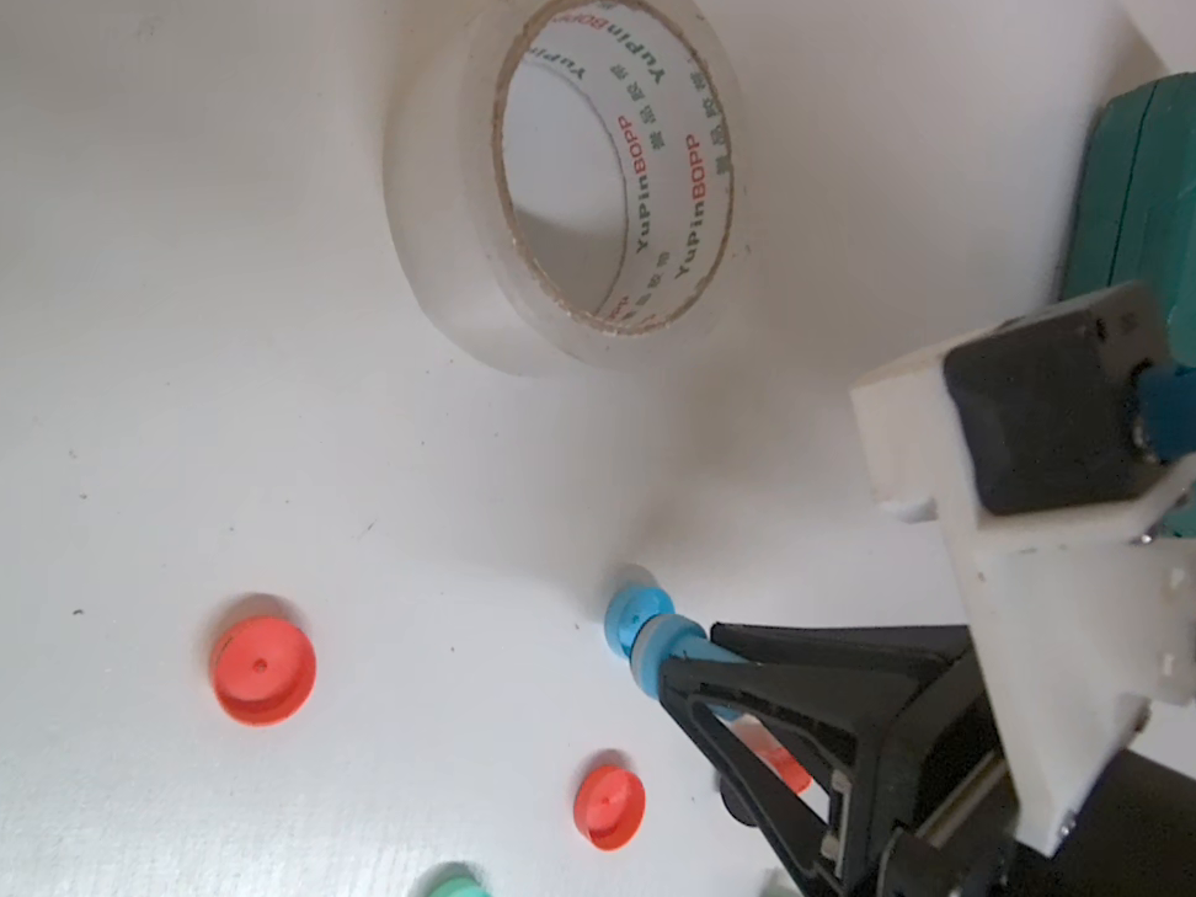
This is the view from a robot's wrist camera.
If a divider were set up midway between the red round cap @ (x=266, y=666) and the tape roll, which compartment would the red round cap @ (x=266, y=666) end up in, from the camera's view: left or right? left
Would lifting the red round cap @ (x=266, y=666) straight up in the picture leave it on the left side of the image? yes
